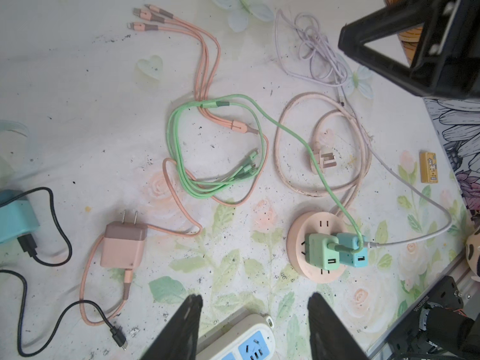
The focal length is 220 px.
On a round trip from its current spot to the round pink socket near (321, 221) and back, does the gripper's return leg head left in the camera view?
yes
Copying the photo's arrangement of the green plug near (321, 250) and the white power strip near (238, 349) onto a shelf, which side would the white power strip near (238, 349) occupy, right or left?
left
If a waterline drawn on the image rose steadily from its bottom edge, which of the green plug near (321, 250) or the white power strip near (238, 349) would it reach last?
the green plug
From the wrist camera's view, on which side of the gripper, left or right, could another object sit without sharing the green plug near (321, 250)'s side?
left
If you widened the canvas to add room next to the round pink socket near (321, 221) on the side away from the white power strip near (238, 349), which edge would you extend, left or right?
right
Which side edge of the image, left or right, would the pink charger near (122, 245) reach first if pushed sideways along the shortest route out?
left
